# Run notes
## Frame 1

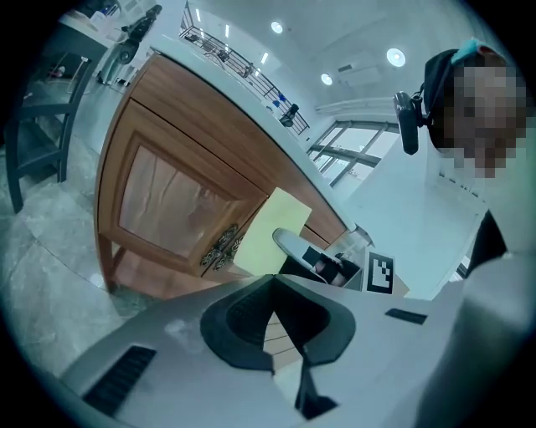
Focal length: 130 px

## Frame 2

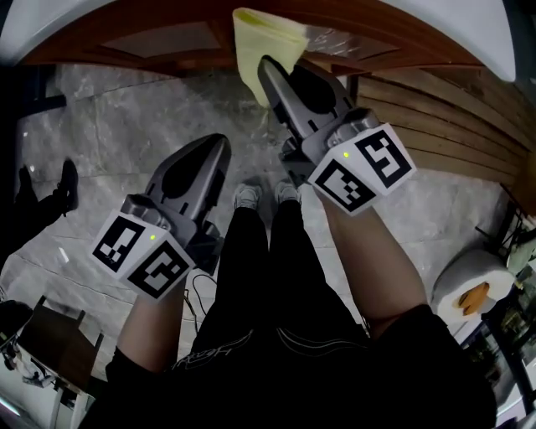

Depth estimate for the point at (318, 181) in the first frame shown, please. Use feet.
0.8 feet
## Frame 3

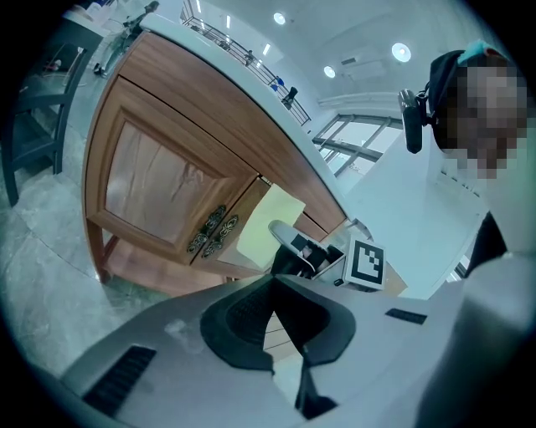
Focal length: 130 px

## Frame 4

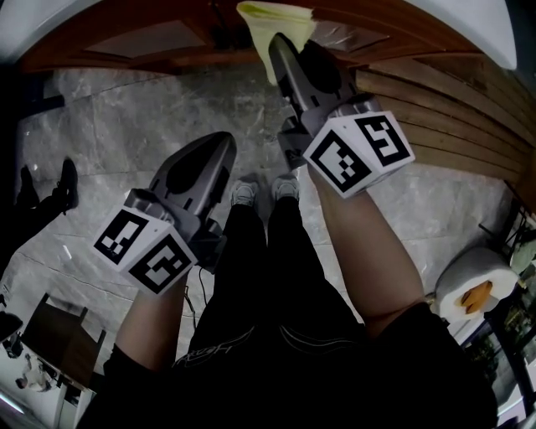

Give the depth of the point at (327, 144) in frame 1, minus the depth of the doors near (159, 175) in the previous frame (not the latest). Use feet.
14.1 feet
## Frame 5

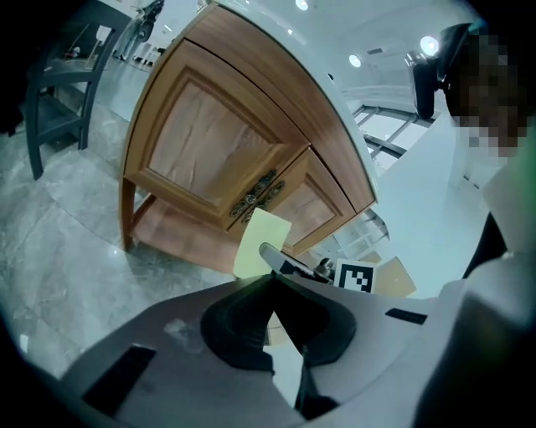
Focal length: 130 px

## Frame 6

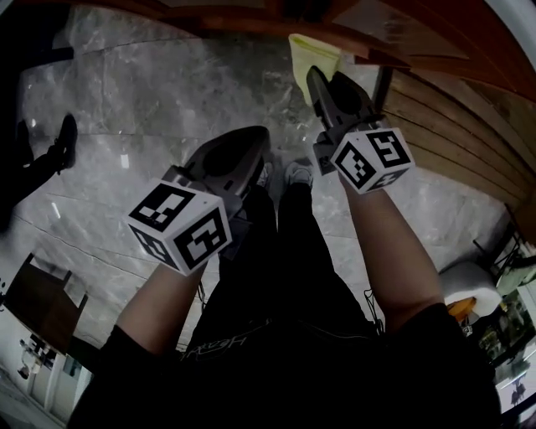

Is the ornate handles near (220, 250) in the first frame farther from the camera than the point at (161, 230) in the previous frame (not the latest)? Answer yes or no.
No
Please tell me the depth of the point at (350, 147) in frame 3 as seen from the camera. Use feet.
10.9 feet
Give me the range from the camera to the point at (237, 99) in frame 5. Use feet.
0.5 feet
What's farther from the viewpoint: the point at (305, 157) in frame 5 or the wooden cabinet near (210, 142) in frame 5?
The point at (305, 157) in frame 5
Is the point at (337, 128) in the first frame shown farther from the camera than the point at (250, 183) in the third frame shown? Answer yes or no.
Yes
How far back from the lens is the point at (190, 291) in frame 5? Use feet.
1.5 feet
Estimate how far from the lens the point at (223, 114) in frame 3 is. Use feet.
0.4 feet
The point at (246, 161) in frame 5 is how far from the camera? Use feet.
0.7 feet
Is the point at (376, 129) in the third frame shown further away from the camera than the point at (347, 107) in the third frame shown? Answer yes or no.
No
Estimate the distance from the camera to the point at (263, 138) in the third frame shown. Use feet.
0.6 feet
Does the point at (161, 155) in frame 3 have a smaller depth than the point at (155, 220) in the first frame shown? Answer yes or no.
Yes
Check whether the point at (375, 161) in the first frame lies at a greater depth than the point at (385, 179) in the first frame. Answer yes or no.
Yes
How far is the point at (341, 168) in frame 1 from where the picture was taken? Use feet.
11.3 feet
